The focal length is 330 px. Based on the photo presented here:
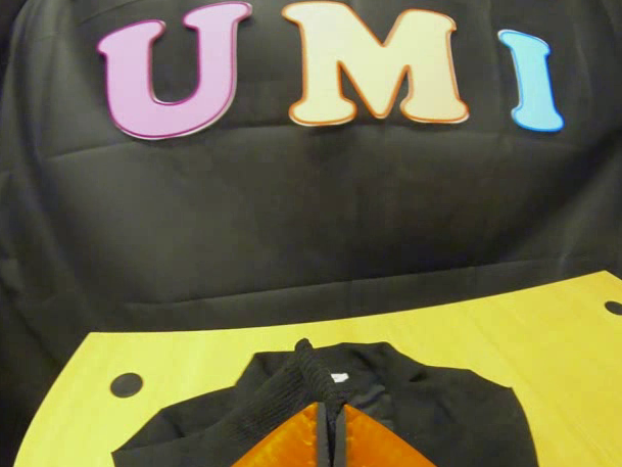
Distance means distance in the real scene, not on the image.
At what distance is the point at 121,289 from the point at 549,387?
0.78 meters

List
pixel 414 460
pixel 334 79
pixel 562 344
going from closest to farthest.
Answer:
pixel 414 460, pixel 562 344, pixel 334 79

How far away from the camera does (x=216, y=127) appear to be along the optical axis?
0.52 m

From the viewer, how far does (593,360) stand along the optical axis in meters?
0.28

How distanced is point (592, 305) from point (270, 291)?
63.2 centimetres

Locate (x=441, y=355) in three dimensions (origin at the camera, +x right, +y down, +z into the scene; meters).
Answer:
(0.166, 0.176, 0.363)

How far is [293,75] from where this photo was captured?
49.2cm

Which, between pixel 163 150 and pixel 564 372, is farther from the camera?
pixel 163 150

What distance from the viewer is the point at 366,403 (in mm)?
300

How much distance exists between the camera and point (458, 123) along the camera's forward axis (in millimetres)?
542

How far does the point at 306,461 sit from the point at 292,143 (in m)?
0.53

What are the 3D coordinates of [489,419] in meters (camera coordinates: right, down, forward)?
(0.173, 0.205, 0.231)

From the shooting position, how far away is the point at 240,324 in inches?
25.92

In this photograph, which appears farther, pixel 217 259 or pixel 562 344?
pixel 217 259

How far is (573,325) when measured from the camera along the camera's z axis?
36.4 centimetres

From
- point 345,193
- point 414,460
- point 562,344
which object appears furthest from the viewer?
point 345,193

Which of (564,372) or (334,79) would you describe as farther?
(334,79)

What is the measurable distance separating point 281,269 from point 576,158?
0.75m

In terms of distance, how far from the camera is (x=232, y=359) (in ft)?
1.29

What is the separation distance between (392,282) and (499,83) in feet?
1.75

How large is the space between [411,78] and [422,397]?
1.858 ft

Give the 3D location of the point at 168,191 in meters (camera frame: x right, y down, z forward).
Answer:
(-0.263, -0.090, 0.551)

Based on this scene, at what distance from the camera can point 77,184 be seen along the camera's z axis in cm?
52.6
